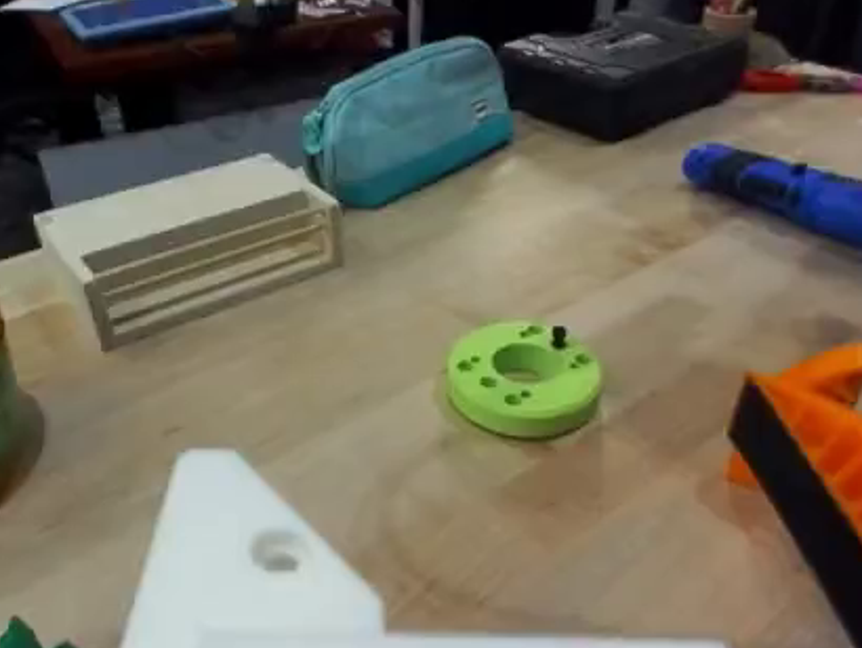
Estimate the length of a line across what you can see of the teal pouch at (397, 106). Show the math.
Actual size ~ 10.8 cm
Endpoints: (378, 64), (432, 182)
Size in pixels = sqrt((432 - 378)**2 + (182 - 64)**2) = 130 px
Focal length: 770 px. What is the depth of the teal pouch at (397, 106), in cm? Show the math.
Depth = focal length * actual size / size in pixels = 770 * 10.8 / 130 = 64.0 cm
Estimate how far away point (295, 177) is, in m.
0.572
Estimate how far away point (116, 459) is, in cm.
41.3
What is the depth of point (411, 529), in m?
0.372
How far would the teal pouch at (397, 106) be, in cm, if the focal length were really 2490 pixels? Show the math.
Depth = focal length * actual size / size in pixels = 2490 * 10.8 / 130 = 206.9 cm
